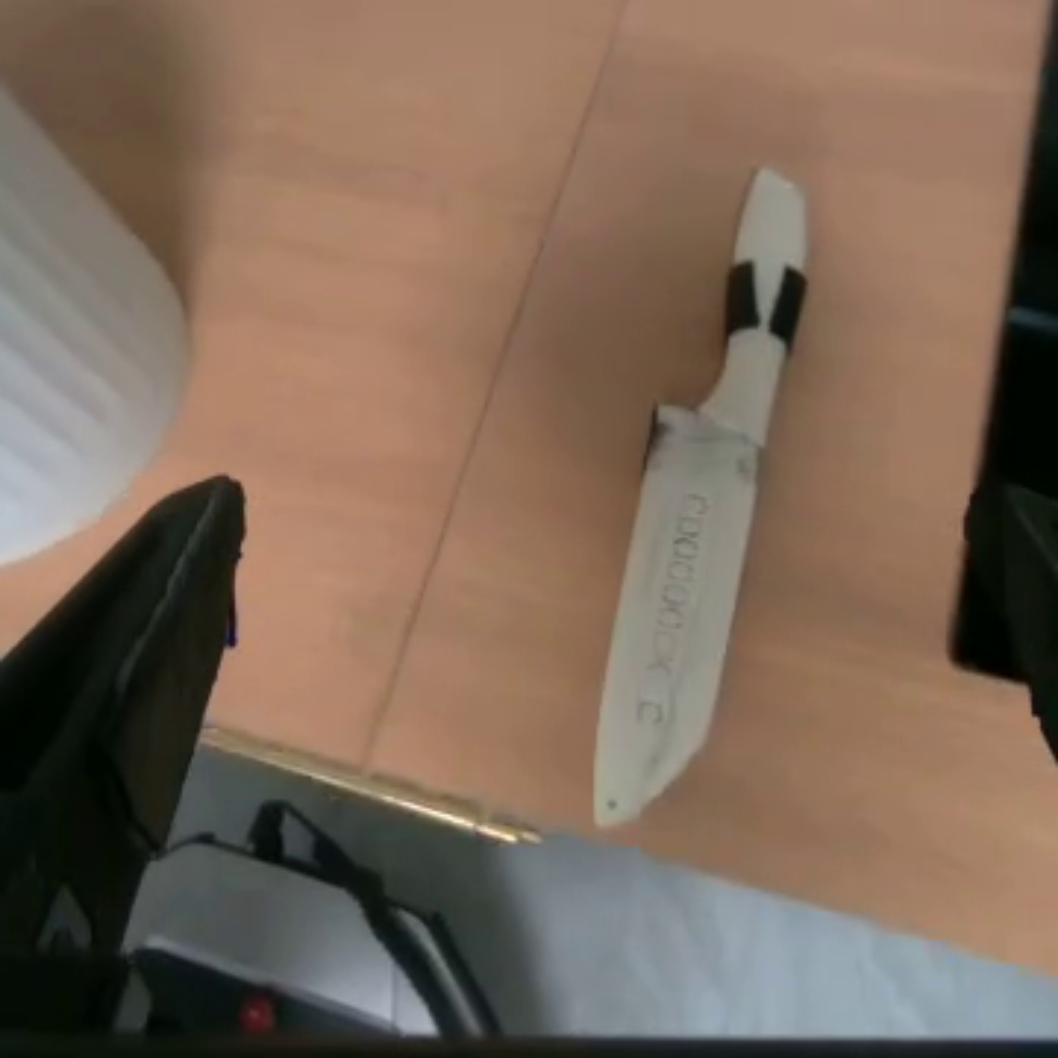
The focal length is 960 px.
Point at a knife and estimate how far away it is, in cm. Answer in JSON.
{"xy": [674, 618], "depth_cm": 35.2}
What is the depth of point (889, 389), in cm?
39.3
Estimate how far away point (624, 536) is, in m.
0.380
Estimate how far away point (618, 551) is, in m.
0.378
